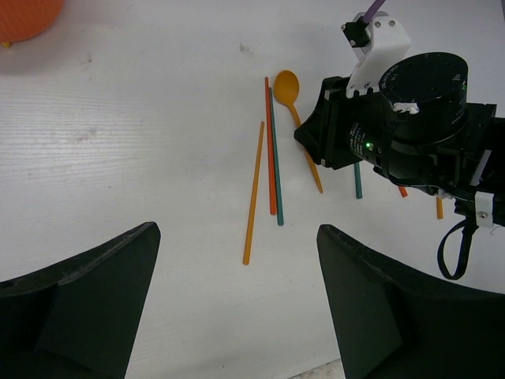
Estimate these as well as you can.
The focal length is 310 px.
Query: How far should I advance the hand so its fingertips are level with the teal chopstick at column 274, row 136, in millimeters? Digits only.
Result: 243
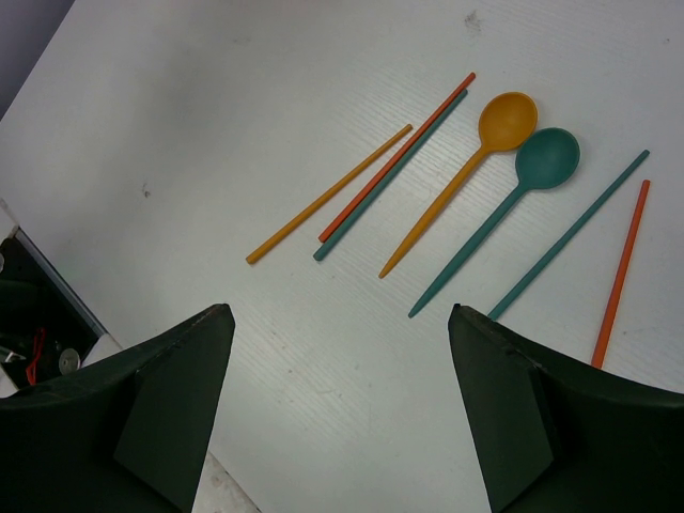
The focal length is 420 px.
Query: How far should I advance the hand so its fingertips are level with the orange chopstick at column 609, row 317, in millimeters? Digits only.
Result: 73
